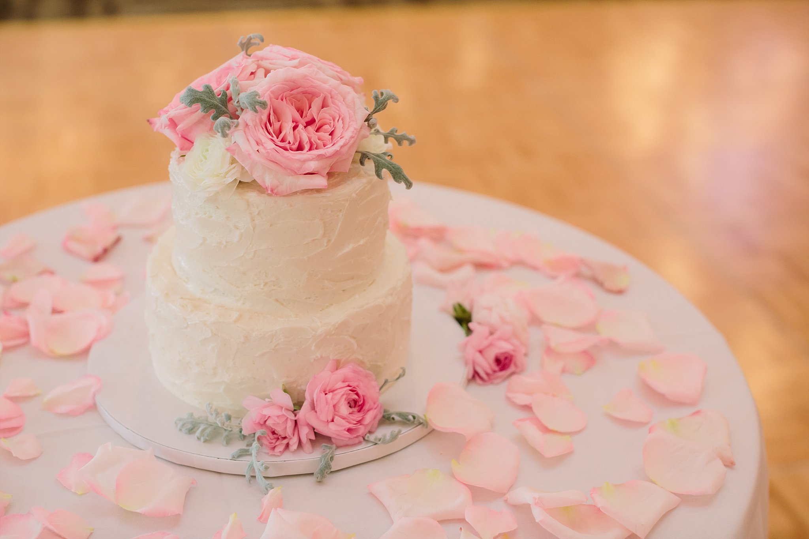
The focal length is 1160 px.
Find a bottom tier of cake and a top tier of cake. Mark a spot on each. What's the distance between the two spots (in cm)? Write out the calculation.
Bottom tier of cake: pixel (269, 341), depth ≈ 91.5 cm
Top tier of cake: pixel (281, 241), depth ≈ 89.3 cm
Difference in the image plane ≈ 7.9 cm
Depth difference = 91.5 − 89.3 = 2.2 cm
Distance = √(difference in the image plane² + depth difference²) = √(7.9² + 2.2²) = 8.2 cm
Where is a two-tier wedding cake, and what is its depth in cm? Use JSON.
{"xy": [276, 233], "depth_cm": 88.9}
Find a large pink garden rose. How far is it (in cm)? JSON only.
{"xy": [298, 130], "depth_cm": 87.1}
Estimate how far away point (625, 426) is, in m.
0.984
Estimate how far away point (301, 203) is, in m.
0.882
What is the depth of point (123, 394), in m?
0.974
